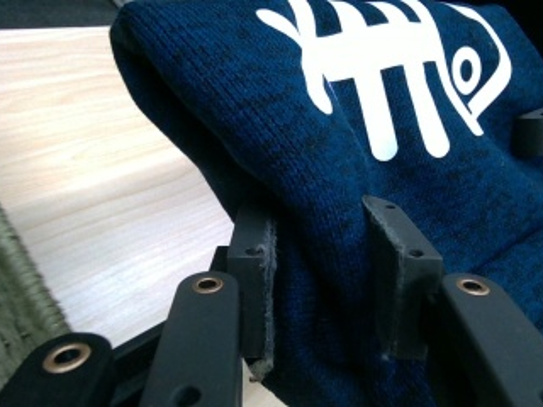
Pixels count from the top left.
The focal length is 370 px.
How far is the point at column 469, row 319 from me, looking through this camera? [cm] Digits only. 6
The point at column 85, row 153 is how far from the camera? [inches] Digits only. 12
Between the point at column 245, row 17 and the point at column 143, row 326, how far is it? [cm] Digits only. 22
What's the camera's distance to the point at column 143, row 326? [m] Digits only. 0.24
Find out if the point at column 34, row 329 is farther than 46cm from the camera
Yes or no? no
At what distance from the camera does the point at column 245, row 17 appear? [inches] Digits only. 3
